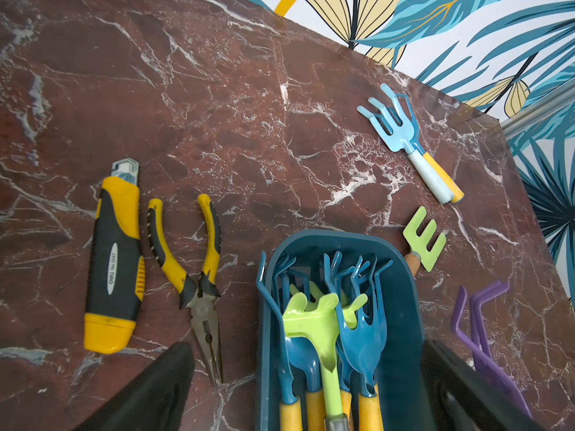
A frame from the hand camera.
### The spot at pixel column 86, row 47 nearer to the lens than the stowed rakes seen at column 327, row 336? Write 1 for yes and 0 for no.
0

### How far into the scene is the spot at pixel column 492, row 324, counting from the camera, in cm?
Around 36.6 cm.

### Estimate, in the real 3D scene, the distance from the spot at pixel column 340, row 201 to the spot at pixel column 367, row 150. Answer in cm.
Around 11.4 cm.

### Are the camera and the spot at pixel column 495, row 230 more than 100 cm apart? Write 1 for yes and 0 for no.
0

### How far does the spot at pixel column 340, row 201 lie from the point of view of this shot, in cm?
Around 33.2 cm.

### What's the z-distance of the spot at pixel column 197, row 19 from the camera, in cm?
Around 34.4 cm.

